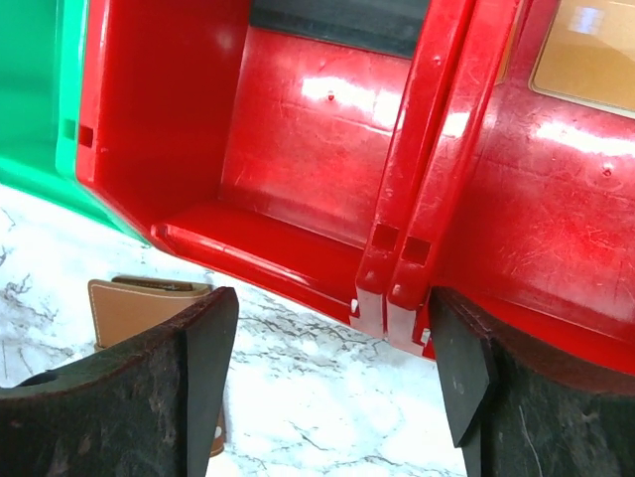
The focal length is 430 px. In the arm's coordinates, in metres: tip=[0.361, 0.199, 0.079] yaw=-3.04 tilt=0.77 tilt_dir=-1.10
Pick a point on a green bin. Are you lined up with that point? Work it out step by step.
Green bin: at (7, 44)
Spot straight below the gripper: (357, 276)
Offset right in the picture ≈ -0.181 m
Offset up in the picture ≈ 0.105 m
Picture right, in the arm's axes = (cos(yaw), sin(yaw)) = (cos(-3.04), sin(-3.04)) = (-0.995, -0.101)
Picture up, in the arm's axes = (-sin(yaw), cos(yaw)) = (0.101, -0.995)
Move = offset right × picture right + offset up × picture up = -0.181 × (-0.995, -0.101) + 0.105 × (0.101, -0.995) = (0.191, -0.086) m
Goal = tip + move = (0.361, 0.199) + (0.191, -0.086) = (0.552, 0.113) m
Length of the move = √(0.191² + (-0.086)²) = 0.209 m
Lined up (within 0.02 m)? 0.209 ≥ 0.02, so no
